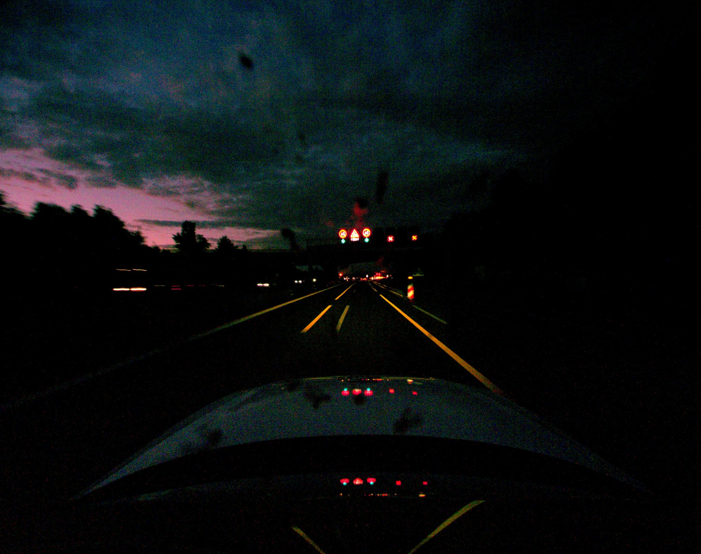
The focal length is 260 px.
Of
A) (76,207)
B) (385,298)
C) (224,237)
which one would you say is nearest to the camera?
(385,298)

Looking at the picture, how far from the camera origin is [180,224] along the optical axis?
7020 centimetres

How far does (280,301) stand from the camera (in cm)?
1736

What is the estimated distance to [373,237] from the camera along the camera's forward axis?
3958 cm

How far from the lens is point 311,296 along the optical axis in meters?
21.5

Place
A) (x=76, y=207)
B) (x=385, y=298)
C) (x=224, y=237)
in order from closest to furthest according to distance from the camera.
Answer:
(x=385, y=298), (x=76, y=207), (x=224, y=237)

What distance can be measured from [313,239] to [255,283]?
3673cm

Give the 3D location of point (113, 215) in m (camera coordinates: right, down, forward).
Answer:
(-40.56, -9.86, 43.98)

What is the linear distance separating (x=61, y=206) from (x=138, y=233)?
969cm

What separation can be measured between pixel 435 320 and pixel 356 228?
31.9 m

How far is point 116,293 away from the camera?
31629mm

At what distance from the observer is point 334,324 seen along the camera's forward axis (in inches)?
336

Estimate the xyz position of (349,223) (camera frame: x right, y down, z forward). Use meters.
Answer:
(-0.86, -7.84, 39.73)

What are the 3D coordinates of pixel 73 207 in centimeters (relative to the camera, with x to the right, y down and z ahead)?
(-4277, -1020, 3977)

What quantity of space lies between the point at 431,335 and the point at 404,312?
462cm

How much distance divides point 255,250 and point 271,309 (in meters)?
49.5

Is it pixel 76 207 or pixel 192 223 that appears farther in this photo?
pixel 192 223

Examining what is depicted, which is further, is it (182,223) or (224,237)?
(224,237)

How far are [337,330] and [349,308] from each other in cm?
526

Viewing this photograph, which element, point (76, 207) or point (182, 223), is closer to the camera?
point (76, 207)

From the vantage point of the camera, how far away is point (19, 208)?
3054 cm

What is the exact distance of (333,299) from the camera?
18.3 meters

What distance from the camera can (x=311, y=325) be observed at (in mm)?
8586
